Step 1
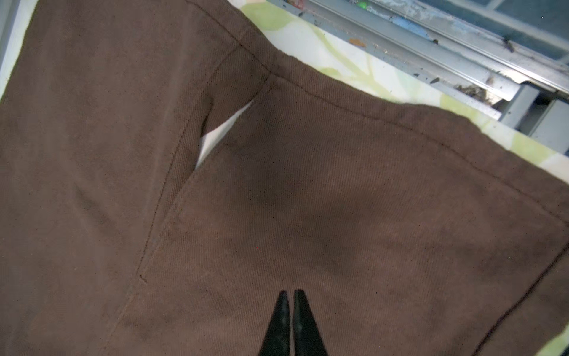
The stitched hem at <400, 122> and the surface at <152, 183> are 18 cm apart.
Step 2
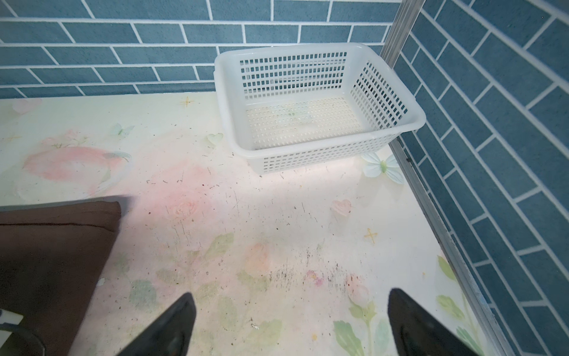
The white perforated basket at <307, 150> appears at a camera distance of 31 cm.
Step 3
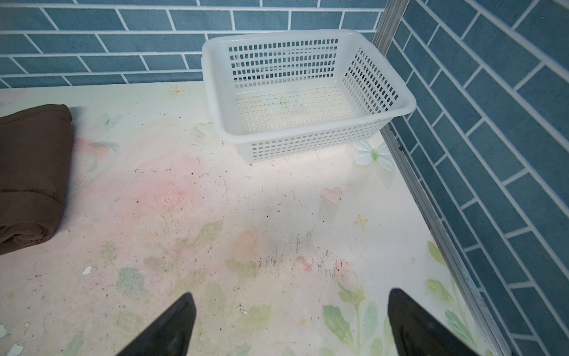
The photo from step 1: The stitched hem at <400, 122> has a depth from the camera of 12 cm.
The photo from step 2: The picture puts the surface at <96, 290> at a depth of 28 cm.
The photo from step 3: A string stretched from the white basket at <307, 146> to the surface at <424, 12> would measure 35 cm.
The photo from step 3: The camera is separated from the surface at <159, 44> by 45 cm.
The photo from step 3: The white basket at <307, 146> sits 38 cm from the camera.
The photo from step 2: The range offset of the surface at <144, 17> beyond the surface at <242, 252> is 7 cm.
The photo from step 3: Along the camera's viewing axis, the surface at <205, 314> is 27 cm out.
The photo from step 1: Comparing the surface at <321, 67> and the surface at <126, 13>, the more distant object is the surface at <126, 13>.
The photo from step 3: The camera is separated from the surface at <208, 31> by 44 cm.
